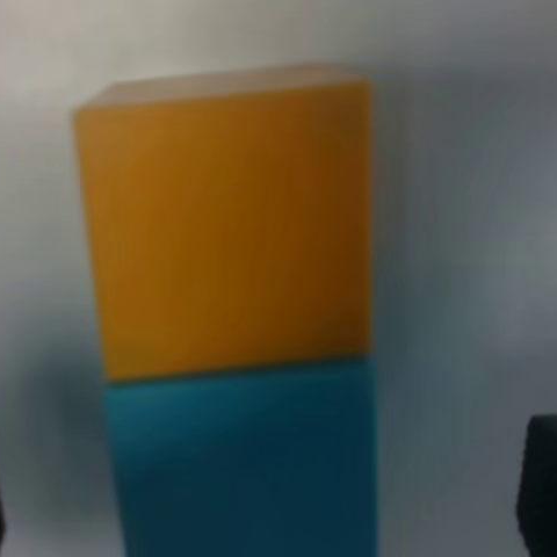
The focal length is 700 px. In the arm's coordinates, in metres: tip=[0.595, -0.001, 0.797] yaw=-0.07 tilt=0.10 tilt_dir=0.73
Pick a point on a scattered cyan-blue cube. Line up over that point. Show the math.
Scattered cyan-blue cube: pixel (240, 458)
Spot straight below the gripper: (245, 454)
Offset right in the picture ≈ 0.000 m
Offset up in the picture ≈ -0.001 m
Picture right, in the arm's axes = (cos(yaw), sin(yaw)) = (cos(-0.07), sin(-0.07)) = (0.998, -0.070)
Picture up, in the arm's axes = (-sin(yaw), cos(yaw)) = (0.070, 0.998)
Move = offset right × picture right + offset up × picture up = 0.000 × (0.998, -0.070) + (-0.001) × (0.070, 0.998) = (0.000, -0.001) m
New position = tip + move = (0.595, -0.001) + (0.000, -0.001) = (0.595, -0.002) m
Length of the move = √(0.000² + (-0.001)²) = 0.001 m
Lined up to begin with (within 0.02 m)? 0.001 < 0.02, so yes
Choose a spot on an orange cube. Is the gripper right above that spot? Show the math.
Orange cube: pixel (223, 222)
Spot straight below the gripper: (245, 454)
Offset right in the picture ≈ -0.004 m
Offset up in the picture ≈ 0.040 m
Picture right, in the arm's axes = (cos(yaw), sin(yaw)) = (cos(-0.07), sin(-0.07)) = (0.998, -0.070)
Picture up, in the arm's axes = (-sin(yaw), cos(yaw)) = (0.070, 0.998)
Move = offset right × picture right + offset up × picture up = -0.004 × (0.998, -0.070) + 0.040 × (0.070, 0.998) = (-0.001, 0.040) m
New position = tip + move = (0.595, -0.001) + (-0.001, 0.040) = (0.594, 0.039) m
Length of the move = √((-0.001)² + 0.040²) = 0.040 m
Lined up (within 0.02 m)? 0.040 ≥ 0.02, so no
